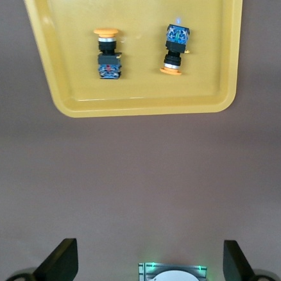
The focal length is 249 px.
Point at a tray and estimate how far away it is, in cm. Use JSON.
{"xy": [142, 106], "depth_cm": 47.0}
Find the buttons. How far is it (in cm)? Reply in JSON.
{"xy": [108, 55], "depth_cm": 41.3}
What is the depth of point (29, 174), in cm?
57.0
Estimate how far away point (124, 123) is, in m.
0.500
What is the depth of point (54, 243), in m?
0.679
